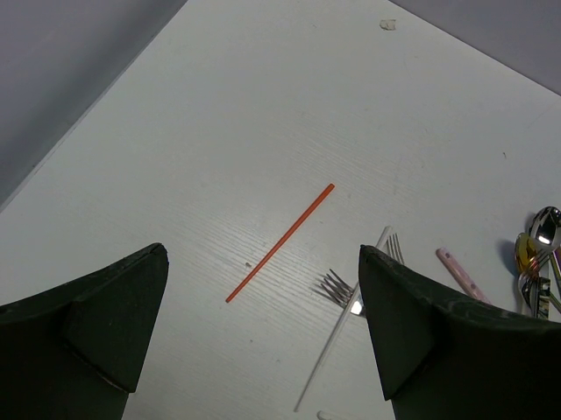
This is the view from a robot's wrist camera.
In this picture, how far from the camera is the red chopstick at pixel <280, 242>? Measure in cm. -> approx. 39.3 cm
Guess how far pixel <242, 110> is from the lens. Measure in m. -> approx. 0.439 m
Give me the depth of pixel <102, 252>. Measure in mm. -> approx. 358 mm
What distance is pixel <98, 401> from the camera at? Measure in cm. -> approx. 9.2 cm
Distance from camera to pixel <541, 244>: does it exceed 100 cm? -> nope
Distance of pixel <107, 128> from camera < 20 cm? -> nope
